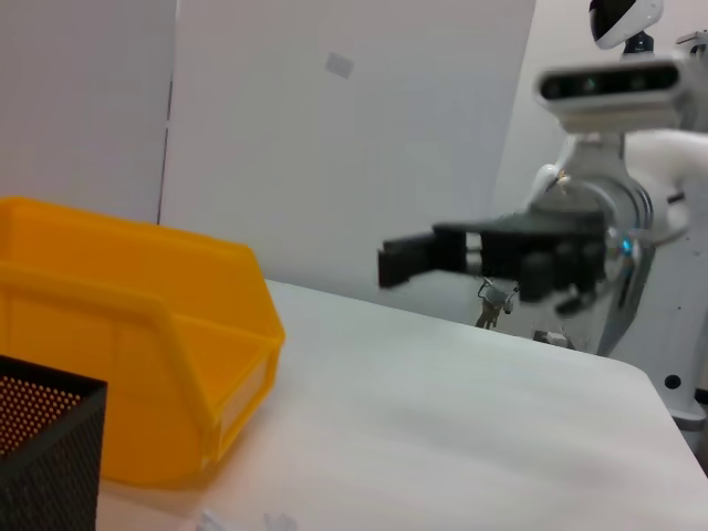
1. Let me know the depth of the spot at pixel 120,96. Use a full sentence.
The depth at the spot at pixel 120,96 is 72.8 cm.
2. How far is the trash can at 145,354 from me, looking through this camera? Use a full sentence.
The trash can at 145,354 is at a depth of 35.8 cm.
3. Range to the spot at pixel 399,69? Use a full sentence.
Seen from the camera, the spot at pixel 399,69 lies at a depth of 78.0 cm.
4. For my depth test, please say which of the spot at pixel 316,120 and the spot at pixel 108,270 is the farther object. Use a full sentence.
Between the spot at pixel 316,120 and the spot at pixel 108,270, the object deeper in the scene is the spot at pixel 316,120.
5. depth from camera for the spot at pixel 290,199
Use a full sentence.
The z-distance from the camera to the spot at pixel 290,199 is 84.0 cm.
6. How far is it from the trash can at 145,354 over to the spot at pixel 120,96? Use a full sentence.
From the trash can at 145,354 to the spot at pixel 120,96 it is 45.7 cm.
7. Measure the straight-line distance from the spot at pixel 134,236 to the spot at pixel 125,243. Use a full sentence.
The 3D distance between the spot at pixel 134,236 and the spot at pixel 125,243 comes to 0.9 cm.
